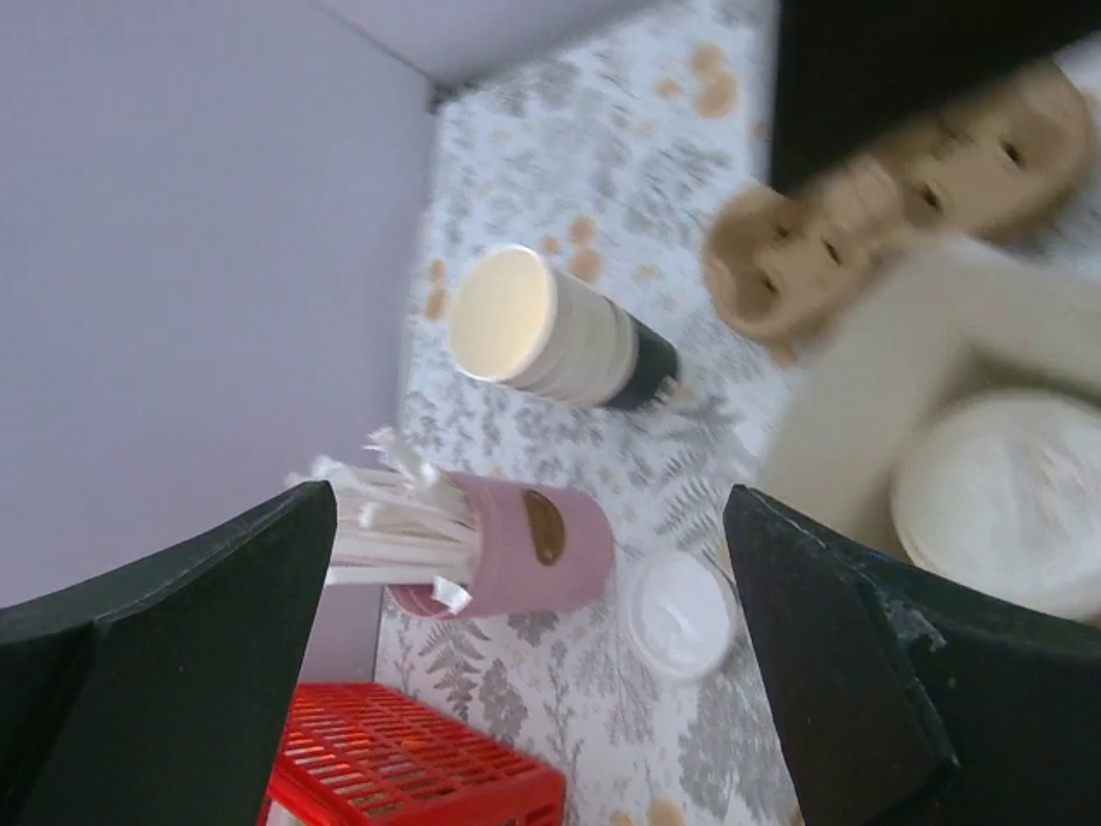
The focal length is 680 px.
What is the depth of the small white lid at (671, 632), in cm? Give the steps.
Physical size ≈ 9.3 cm
Edge pixels: (658, 675), (696, 559)
Size in the image = √((696 - 658)² + (675 - 559)²) = 122 px
Distance = focal length · physical size / size in the image = 680 · 9.3 / 122 = 51.8 cm
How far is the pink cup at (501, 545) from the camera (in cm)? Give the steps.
Physical size ≈ 9.3 cm
Edge pixels: (501, 480), (501, 613)
Size in the image = 613 - 480 = 133 px
Distance = focal length · physical size / size in the image = 680 · 9.3 / 133 = 47.5 cm
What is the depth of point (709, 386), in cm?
52.3
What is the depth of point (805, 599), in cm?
10.7
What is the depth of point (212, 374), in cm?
62.8
